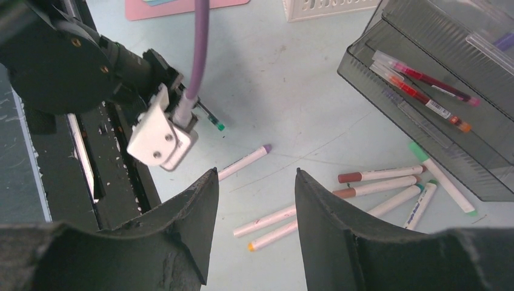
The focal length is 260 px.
> What depth does the camera see the teal-capped marker near (466, 207) at in cm?
around 35.0 cm
> How far past the fingertips, in the pointing direction, is the plain white marker near (284, 213) in cm?
around 7.1 cm
> How far in front of the end effector tip, along its axis, is the pen near (386, 73) in cm?
around 20.4 cm
> Lateral shift needed to align the end effector with the plain white marker near (284, 213) in cm?
right 3.6 cm
> Which side would I find the teal-capped marker near (466, 207) on relative to my fingers, left or right?
right
